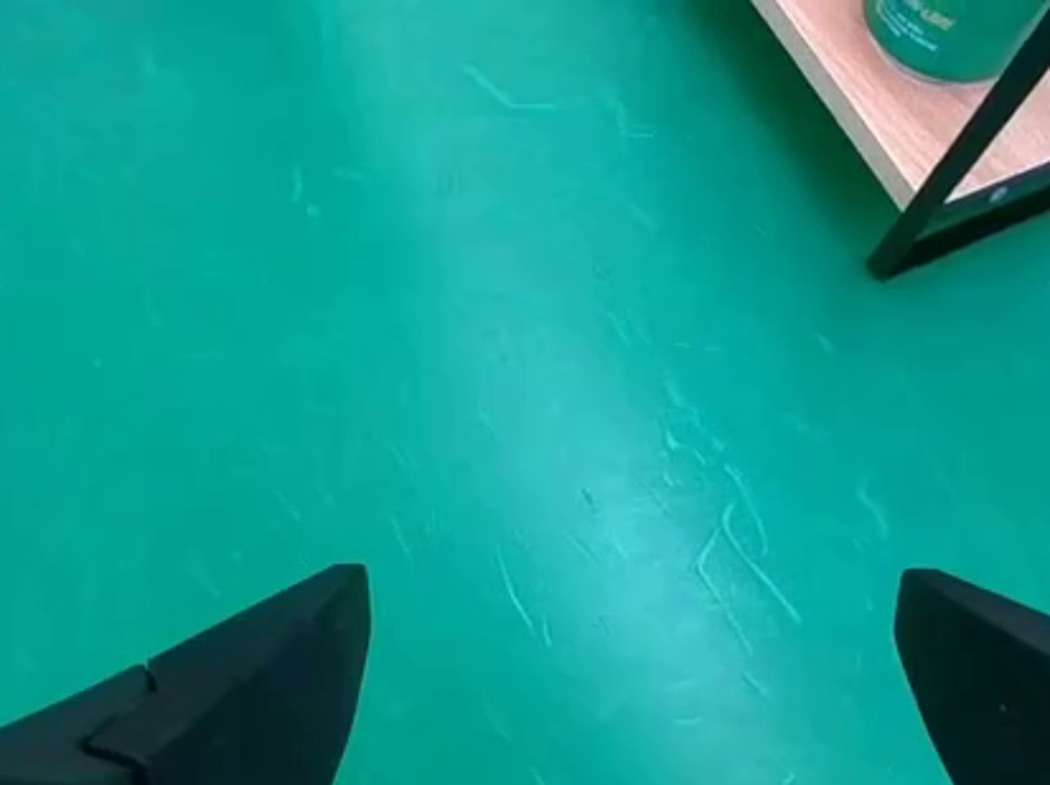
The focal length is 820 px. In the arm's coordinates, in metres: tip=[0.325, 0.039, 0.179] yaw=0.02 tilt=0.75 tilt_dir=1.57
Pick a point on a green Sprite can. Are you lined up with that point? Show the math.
Green Sprite can: pixel (949, 59)
Going straight down, the gripper lands at: (586, 718)
Offset right in the picture ≈ 0.137 m
Offset up in the picture ≈ 0.229 m
Picture right, in the arm's axes = (cos(yaw), sin(yaw)) = (cos(0.02), sin(0.02)) = (1.000, 0.020)
Picture up, in the arm's axes = (-sin(yaw), cos(yaw)) = (-0.020, 1.000)
Move = offset right · picture right + offset up · picture up = 0.137 · (1.000, 0.020) + 0.229 · (-0.020, 1.000) = (0.132, 0.232) m
Target = tip + move = (0.325, 0.039) + (0.132, 0.232) = (0.457, 0.271) m
Length of the move = √(0.132² + 0.232²) = 0.267 m
Lined up (within 0.02 m)? 0.267 ≥ 0.02, so no
